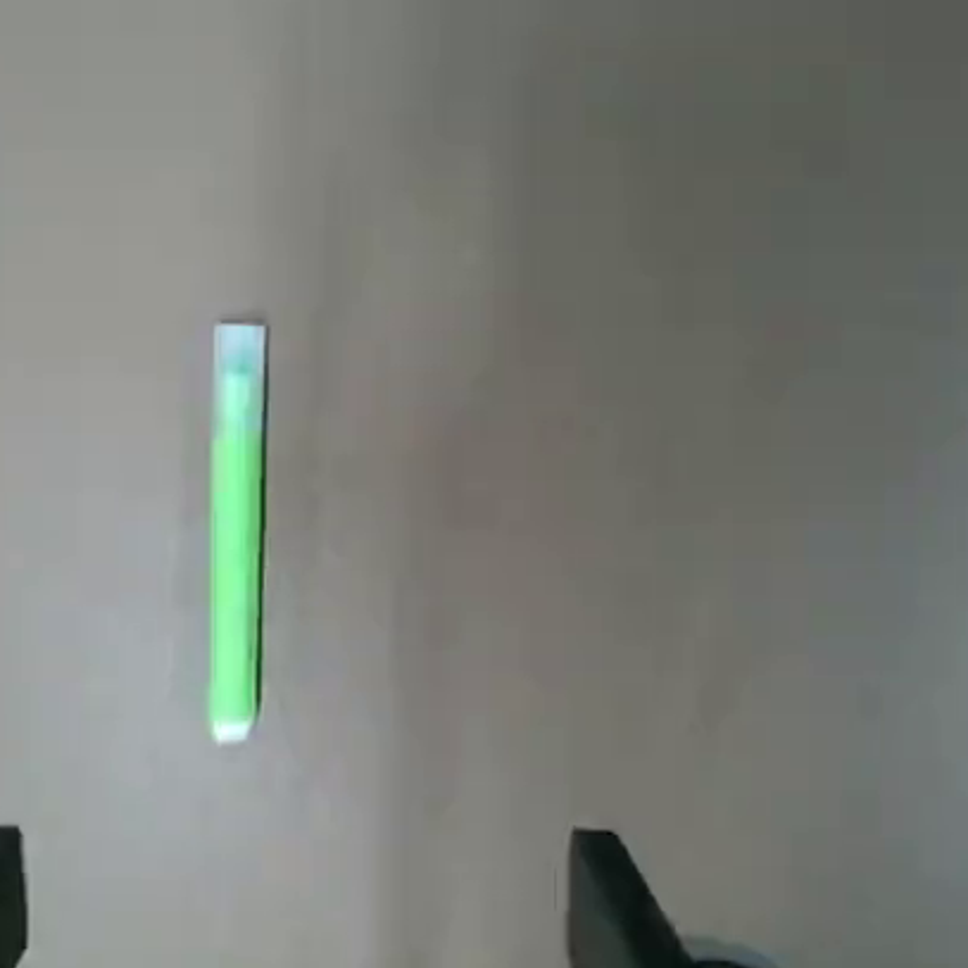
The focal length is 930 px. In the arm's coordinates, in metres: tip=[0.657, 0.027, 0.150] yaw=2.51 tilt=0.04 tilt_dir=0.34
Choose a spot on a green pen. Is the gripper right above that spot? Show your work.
Green pen: at (234, 533)
Going straight down, the gripper lands at: (343, 627)
Offset right in the picture: about -0.034 m
Offset up in the picture: about 0.032 m
Picture right, in the arm's axes = (cos(yaw), sin(yaw)) = (cos(2.51), sin(2.51)) = (-0.807, 0.590)
Picture up, in the arm's axes = (-sin(yaw), cos(yaw)) = (-0.590, -0.807)
Move = offset right * picture right + offset up * picture up = -0.034 * (-0.807, 0.590) + 0.032 * (-0.590, -0.807) = (0.009, -0.046) m
Target = tip + move = (0.657, 0.027) + (0.009, -0.046) = (0.666, -0.019) m
Length of the move = sqrt(0.009^2 + (-0.046)^2) = 0.047 m
Lined up (within 0.02 m)? 0.047 >= 0.02, so no
